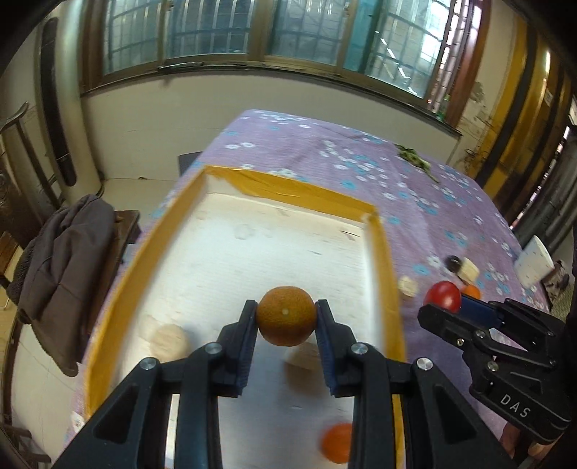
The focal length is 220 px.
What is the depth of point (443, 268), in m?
0.252
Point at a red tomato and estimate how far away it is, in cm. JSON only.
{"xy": [443, 293], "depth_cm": 12.1}
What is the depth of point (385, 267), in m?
0.213
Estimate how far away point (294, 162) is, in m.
0.379
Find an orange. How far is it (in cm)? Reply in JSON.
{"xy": [285, 311], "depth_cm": 10.1}
